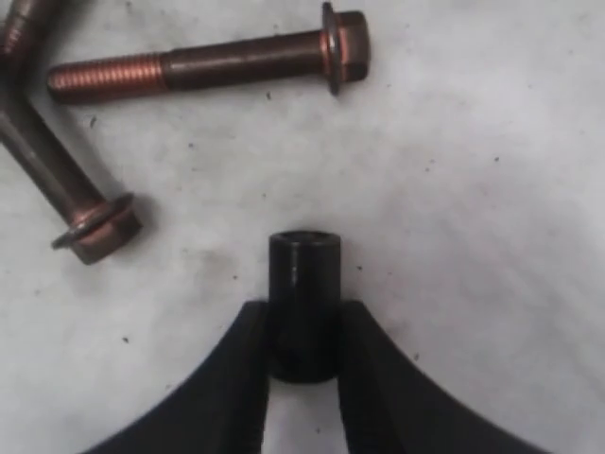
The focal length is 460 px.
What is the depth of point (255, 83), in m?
0.124
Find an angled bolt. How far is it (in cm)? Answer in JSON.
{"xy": [61, 174], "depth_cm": 10.8}
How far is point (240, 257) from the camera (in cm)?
13.0
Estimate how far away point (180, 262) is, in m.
0.129
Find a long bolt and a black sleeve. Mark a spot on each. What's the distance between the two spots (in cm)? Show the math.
Long bolt: at (209, 61), depth: about 11.1 cm
Black sleeve: at (303, 274), depth: about 10.8 cm
Offset across the image: about 5.5 cm
Depth offset = 11.1 - 10.8 = 0.3 cm
Straight-line distance = sqrt(offset across the image^2 + depth offset^2) = sqrt(5.5^2 + 0.3^2) = 5.5 cm
